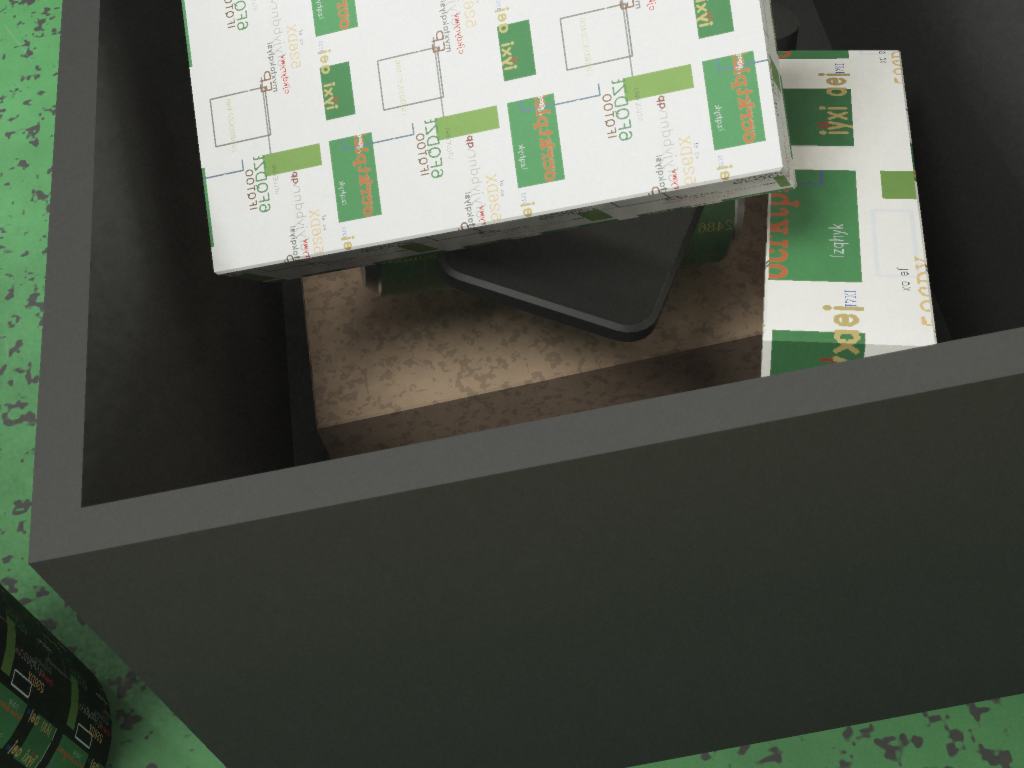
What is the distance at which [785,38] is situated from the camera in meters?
0.53

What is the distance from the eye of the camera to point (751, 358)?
0.50 metres

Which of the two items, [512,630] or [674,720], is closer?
[512,630]

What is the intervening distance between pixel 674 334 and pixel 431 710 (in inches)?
6.57

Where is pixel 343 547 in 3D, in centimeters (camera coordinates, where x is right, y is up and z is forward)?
(-3.9, -3.8, 30.9)

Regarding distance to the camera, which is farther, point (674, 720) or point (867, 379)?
point (674, 720)

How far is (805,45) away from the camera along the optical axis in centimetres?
65.3

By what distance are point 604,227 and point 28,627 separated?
23.2 centimetres

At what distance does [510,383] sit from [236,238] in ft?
0.40

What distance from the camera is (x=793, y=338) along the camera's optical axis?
36.9cm

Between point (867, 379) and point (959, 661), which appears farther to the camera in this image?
point (959, 661)

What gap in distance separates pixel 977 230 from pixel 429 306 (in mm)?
206

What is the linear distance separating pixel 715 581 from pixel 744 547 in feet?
0.06

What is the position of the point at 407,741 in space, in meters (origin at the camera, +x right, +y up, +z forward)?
(-0.033, -0.112, 0.420)

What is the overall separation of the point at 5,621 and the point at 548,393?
200 mm

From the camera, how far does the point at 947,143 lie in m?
0.51

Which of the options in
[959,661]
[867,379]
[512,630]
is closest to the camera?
[867,379]

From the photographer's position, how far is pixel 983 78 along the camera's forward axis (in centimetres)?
46.2

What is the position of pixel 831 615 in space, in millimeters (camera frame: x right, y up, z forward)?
(92, -67, 386)

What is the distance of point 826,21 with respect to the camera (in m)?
0.65

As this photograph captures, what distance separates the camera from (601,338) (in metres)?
0.49

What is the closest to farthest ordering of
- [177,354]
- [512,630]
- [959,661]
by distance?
[512,630], [177,354], [959,661]

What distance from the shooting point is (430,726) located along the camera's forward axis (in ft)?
1.35
